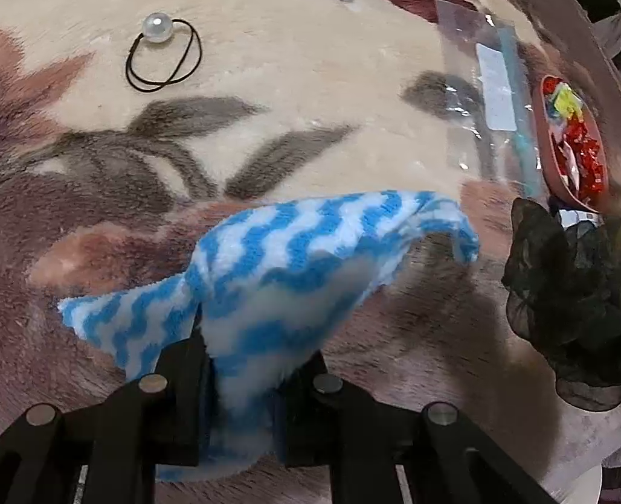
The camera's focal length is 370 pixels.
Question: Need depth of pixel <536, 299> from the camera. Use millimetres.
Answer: It's 118 millimetres away.

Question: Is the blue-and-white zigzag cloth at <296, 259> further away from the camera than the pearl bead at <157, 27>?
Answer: no

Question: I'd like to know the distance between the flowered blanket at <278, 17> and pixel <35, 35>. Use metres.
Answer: About 0.199 metres.

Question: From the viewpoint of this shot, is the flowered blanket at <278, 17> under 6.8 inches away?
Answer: no

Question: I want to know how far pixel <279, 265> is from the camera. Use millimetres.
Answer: Roughly 81 millimetres.

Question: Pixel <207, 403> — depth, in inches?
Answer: Maybe 3.1 inches.

